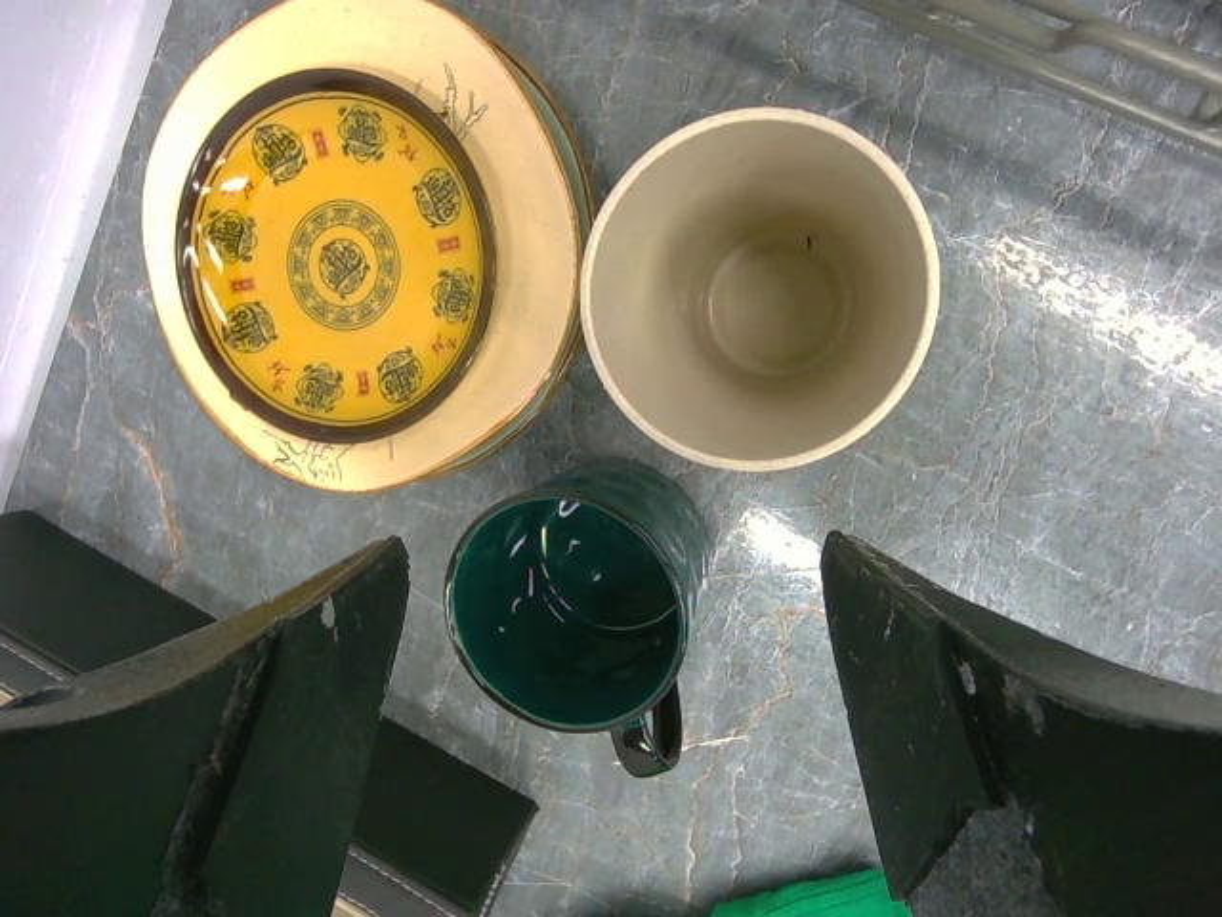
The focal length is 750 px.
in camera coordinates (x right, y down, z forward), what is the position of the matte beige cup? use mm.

(56, -79, 303)

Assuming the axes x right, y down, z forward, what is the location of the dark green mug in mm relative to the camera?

(-21, 53, 342)

